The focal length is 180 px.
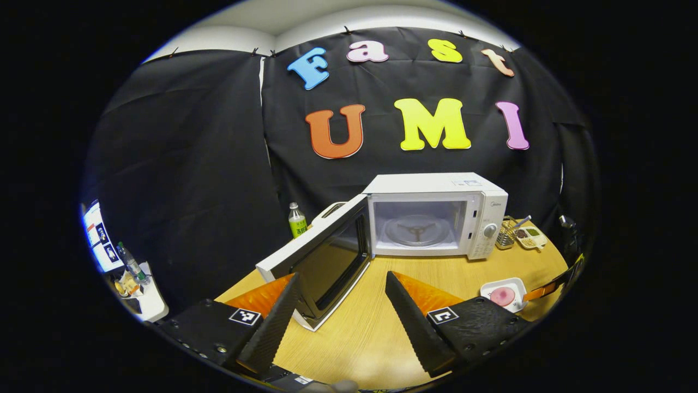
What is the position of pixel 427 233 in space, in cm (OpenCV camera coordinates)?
(26.9, 13.3, 54.3)

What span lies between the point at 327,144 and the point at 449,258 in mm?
750

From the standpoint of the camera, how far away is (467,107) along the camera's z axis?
57.8cm

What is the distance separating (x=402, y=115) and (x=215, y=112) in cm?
91.0

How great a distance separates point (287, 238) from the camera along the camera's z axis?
3.240 ft

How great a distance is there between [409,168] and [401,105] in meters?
0.350

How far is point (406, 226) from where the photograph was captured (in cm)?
60.7

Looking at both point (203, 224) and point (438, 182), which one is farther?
point (203, 224)

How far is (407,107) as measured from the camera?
0.673 meters

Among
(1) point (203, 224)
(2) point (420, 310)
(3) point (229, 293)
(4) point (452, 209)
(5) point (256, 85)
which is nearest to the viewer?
(2) point (420, 310)

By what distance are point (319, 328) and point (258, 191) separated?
0.777m

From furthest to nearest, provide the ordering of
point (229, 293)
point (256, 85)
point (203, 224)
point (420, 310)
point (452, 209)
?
point (256, 85) > point (203, 224) > point (452, 209) > point (229, 293) > point (420, 310)

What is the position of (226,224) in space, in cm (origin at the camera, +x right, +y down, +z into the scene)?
(-59.7, 13.9, 69.6)

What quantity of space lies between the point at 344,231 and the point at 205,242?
731 mm

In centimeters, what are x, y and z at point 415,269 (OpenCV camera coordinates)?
(19.2, 23.1, 43.8)

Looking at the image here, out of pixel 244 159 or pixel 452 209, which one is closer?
pixel 452 209

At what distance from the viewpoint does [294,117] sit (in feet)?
2.614

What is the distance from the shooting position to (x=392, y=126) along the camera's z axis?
72.1 cm

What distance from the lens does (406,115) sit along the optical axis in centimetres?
68.7

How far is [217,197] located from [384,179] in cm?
74.8

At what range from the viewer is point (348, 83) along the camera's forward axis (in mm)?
696

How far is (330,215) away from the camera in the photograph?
1.135 feet

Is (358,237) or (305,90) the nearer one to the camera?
(358,237)
